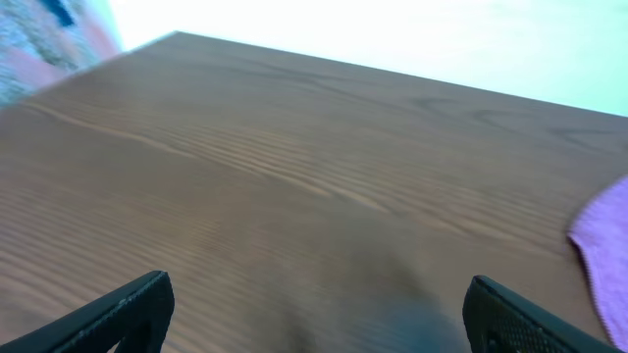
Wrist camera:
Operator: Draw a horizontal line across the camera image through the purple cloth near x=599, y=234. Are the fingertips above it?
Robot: no
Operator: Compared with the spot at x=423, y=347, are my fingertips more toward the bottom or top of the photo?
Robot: top
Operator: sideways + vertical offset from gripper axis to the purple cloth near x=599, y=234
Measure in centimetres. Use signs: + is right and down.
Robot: 27.2, 11.1
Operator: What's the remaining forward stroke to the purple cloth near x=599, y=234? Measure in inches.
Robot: 7.0
